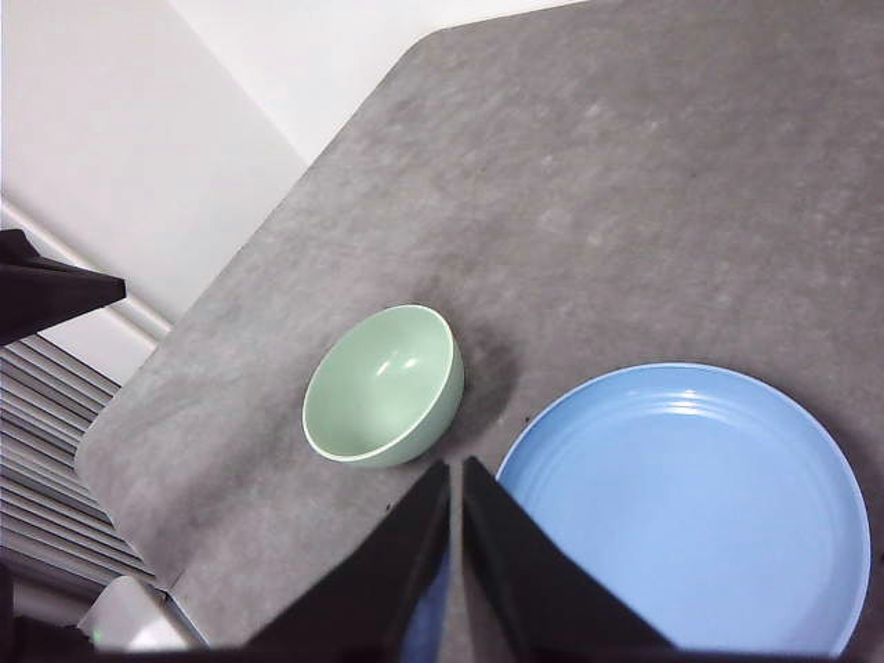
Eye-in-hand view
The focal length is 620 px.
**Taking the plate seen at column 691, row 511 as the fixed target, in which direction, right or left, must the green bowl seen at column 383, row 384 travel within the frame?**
right

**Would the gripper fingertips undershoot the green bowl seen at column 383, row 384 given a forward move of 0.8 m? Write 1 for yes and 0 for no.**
0

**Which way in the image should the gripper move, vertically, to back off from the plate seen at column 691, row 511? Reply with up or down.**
up

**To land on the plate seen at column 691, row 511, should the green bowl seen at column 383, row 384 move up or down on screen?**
down

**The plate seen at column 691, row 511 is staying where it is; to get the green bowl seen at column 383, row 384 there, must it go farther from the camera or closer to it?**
closer

